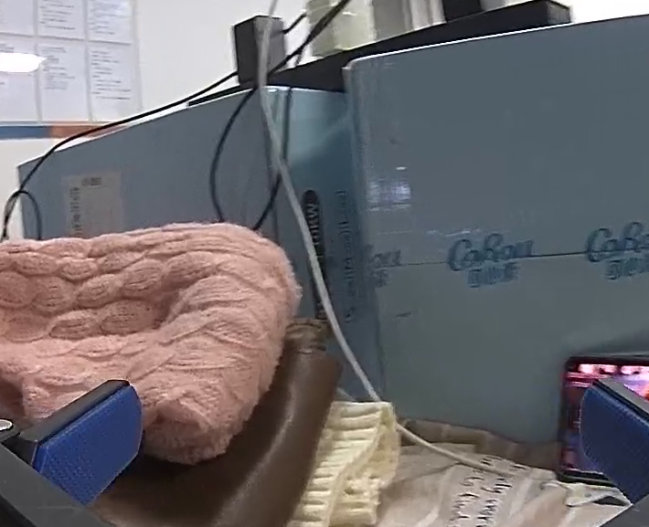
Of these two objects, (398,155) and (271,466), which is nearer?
(271,466)

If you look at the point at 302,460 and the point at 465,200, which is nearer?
the point at 302,460

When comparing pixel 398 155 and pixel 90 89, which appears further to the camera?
pixel 90 89

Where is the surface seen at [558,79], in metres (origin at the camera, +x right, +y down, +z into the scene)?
(0.140, -0.109, 0.384)

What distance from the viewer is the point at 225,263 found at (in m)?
0.359

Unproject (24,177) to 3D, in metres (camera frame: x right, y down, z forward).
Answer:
(-0.365, -0.100, 0.772)

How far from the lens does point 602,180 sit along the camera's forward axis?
0.379m

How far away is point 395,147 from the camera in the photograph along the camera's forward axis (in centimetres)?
43.6

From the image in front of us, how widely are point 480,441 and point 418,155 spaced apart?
0.188 m

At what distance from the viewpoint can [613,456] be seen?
4.34 inches

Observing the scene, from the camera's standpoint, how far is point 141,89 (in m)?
2.622

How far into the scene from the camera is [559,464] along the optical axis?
382 mm

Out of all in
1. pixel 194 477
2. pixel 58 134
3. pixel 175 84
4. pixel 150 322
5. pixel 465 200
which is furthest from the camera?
pixel 175 84

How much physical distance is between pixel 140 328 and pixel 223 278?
0.054 meters

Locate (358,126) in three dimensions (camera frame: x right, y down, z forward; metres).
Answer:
(0.022, -0.090, 0.446)

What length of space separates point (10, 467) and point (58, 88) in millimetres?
2524

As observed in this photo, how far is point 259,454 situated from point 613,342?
218 millimetres

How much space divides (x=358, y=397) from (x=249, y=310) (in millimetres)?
146

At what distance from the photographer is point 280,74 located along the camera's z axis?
1.684 feet

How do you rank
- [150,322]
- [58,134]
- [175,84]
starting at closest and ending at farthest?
[150,322] → [58,134] → [175,84]

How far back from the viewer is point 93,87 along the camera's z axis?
244.9 centimetres

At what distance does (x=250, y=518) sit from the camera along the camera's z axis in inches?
11.53

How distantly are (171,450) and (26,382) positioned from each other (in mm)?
82
